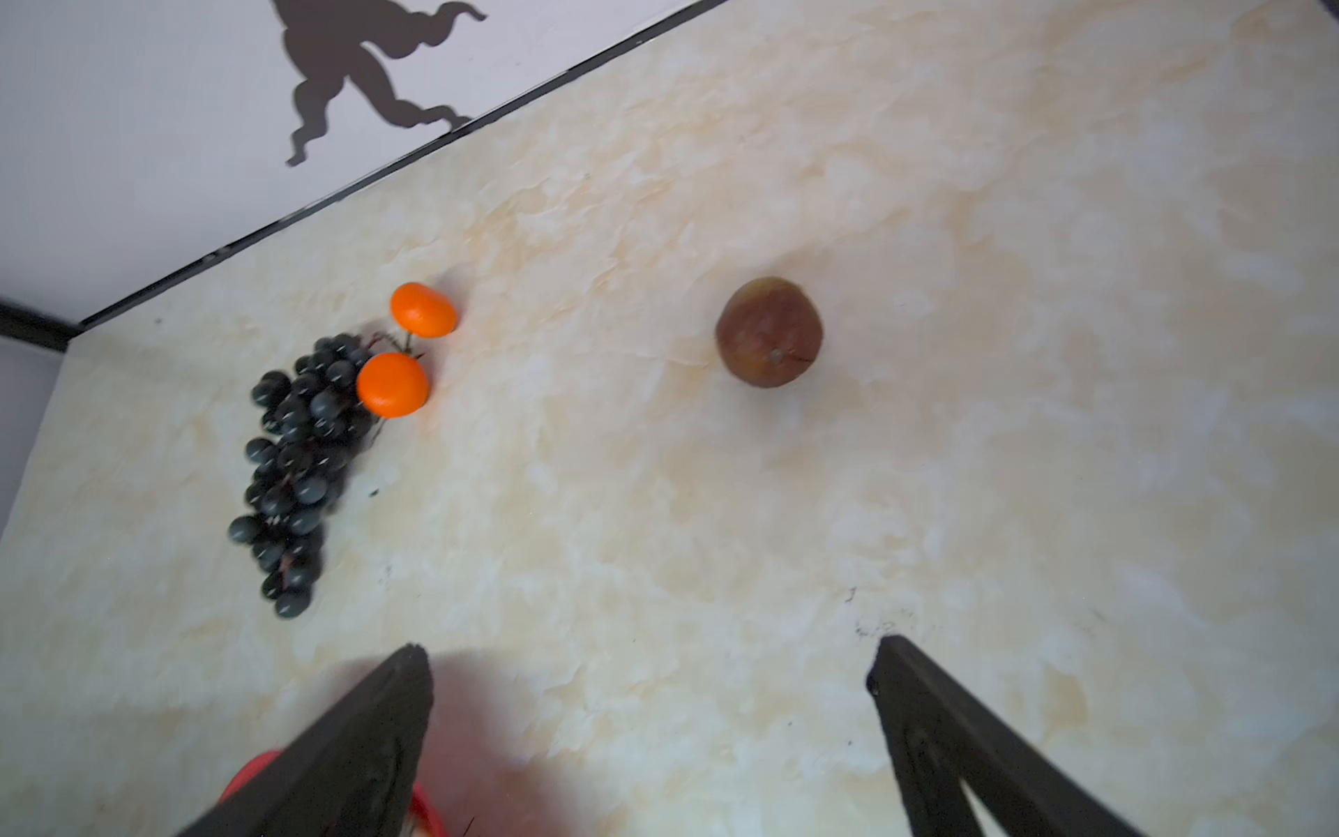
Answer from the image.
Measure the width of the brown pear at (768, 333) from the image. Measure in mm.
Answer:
49 mm or so.
